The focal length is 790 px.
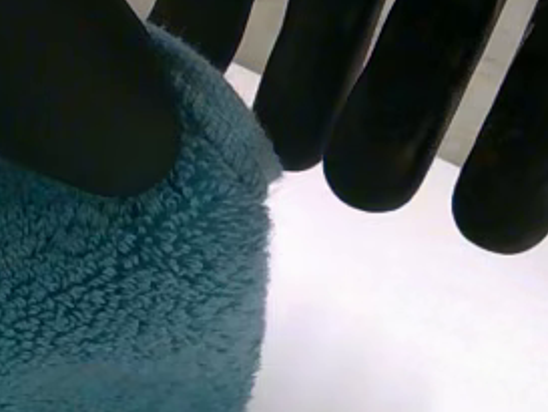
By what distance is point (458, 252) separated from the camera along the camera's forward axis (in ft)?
1.649

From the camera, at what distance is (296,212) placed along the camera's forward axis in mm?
471

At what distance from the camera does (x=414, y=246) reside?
49.1 centimetres

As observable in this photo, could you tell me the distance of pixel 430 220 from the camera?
53.1 cm

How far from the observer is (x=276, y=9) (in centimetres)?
64.3

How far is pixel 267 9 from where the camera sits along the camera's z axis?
64.5 centimetres
